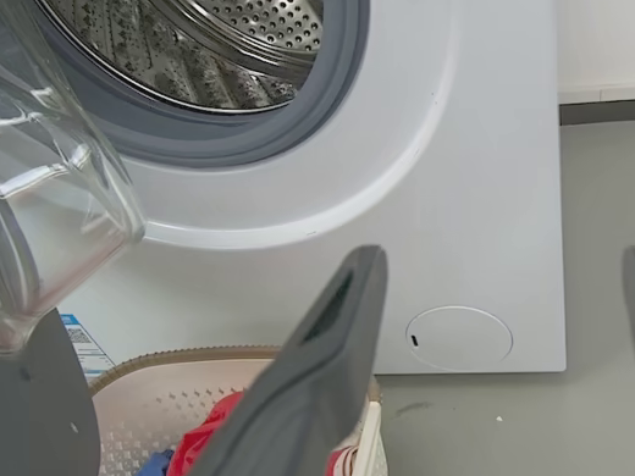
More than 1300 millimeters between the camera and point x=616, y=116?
nope
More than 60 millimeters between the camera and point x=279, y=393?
yep
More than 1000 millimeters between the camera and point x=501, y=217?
nope
